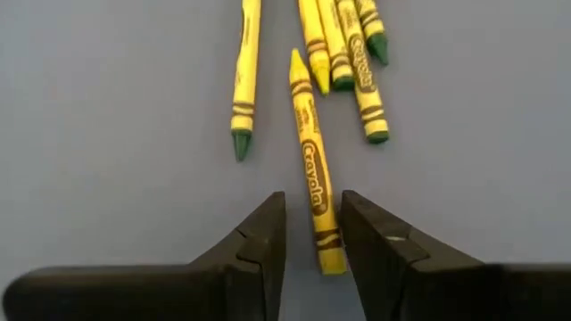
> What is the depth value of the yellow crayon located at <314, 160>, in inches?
The camera is 4.4 in from the yellow crayon located at <314, 160>.
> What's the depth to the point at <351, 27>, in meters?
Somewhere near 0.127 m.
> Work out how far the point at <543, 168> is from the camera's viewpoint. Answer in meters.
Approximately 0.117 m.
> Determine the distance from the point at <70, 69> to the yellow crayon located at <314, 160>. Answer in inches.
Looks like 4.6 in.
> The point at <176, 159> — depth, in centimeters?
Maybe 11.7 cm.
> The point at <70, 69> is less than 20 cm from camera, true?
Yes
